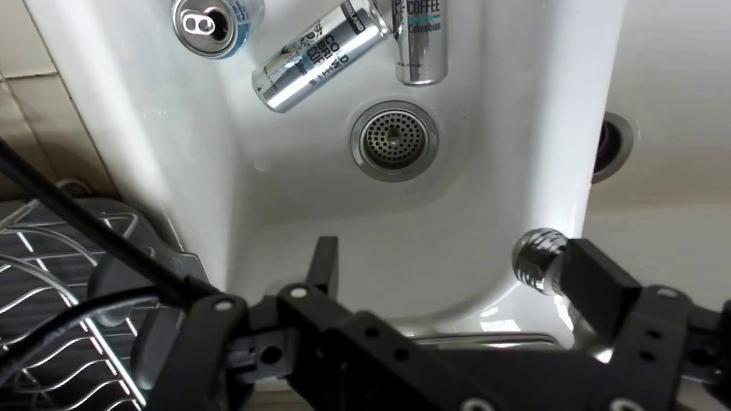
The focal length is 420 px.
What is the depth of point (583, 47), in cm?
29.3
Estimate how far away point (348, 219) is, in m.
0.60
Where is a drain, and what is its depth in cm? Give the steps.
Location: (394, 137)
Endpoints: (350, 141), (437, 141)
Size in pixels = 437 - 350 = 87 px
Real size ≈ 11.4 cm
Depth = focal length · real size / size in pixels = 420 · 11.4 / 87 = 55.0 cm
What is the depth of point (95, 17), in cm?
29.1
